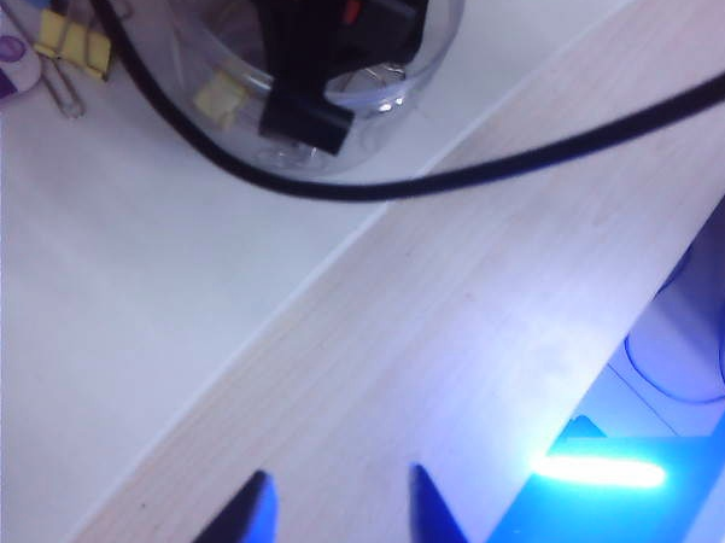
Side of the yellow clip at column 65, row 39 with respect to the end effector: left or right?
left

In the camera on the hand, the yellow clip at column 65, row 39 is how much up or down from the gripper center line, in cm? Positive means down.
-5.4

How far should I advance the hand so its fingertips are level with the yellow clip at column 65, row 39, in cm?
15.2

